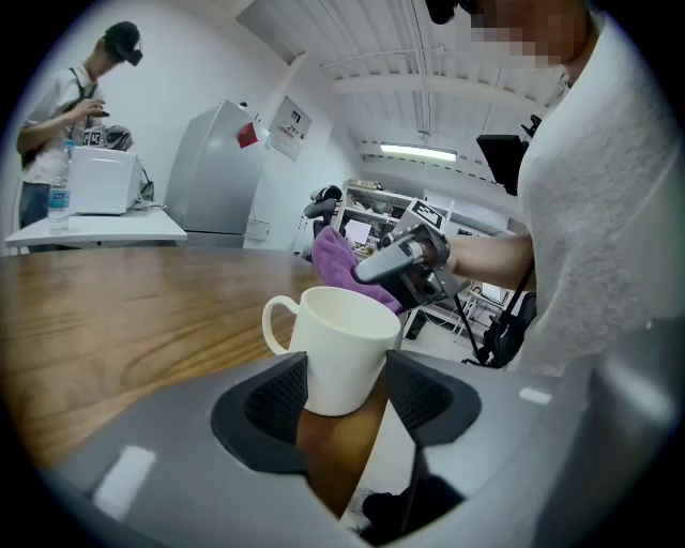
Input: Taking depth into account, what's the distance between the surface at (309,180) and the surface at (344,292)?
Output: 99 in.
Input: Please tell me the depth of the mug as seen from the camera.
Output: 4 in.
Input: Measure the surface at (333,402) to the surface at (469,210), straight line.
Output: 164 in.
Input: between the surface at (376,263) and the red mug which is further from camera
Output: Not found.
